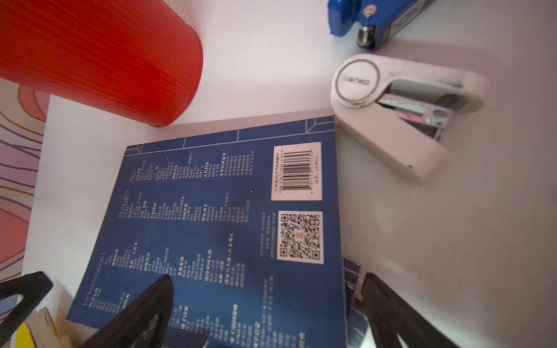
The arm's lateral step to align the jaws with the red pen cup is 4.5 inches to the left.
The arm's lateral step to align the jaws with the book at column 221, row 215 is 1.3 inches to the left.
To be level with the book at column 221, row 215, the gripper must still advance 1.6 inches.
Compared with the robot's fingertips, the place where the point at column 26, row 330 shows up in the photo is lower.
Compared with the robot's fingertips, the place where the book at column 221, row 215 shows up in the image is higher.
